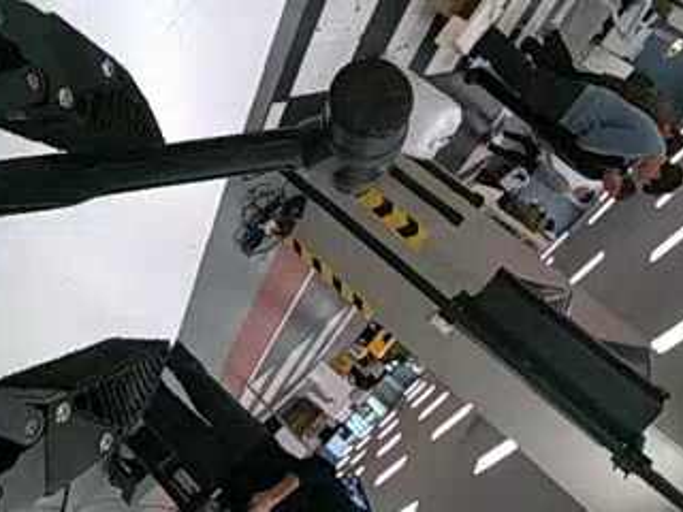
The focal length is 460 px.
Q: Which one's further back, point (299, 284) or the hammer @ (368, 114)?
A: point (299, 284)
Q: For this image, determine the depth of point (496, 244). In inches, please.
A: 112.4 in
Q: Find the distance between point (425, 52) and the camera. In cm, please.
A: 294.5 cm
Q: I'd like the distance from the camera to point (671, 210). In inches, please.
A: 270.0 in
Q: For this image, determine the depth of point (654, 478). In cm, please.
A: 157.9 cm
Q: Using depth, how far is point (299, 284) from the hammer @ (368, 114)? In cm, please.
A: 428.9 cm
